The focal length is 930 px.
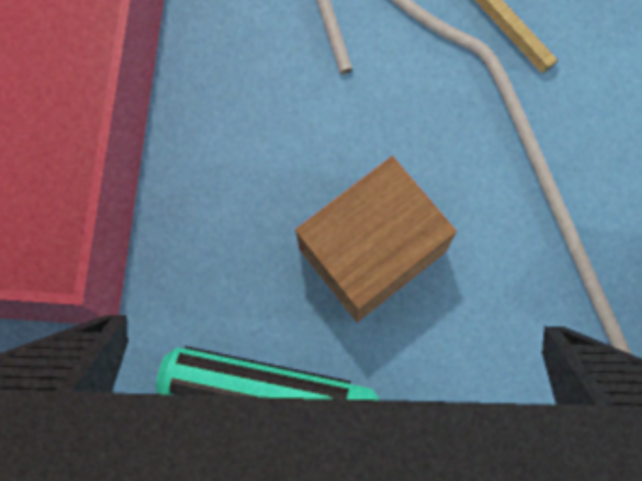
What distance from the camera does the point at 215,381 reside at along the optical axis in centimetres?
28.9

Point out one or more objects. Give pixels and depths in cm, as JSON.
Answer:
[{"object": "block", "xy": [374, 237], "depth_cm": 28.7}]

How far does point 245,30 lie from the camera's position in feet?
1.10

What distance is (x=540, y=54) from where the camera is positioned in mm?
324

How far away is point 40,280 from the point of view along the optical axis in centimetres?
31.3

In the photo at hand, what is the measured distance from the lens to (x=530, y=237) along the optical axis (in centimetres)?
31.6

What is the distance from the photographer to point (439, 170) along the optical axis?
322 millimetres

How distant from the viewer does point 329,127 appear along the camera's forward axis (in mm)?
327

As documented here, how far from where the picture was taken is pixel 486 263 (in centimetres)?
31.4
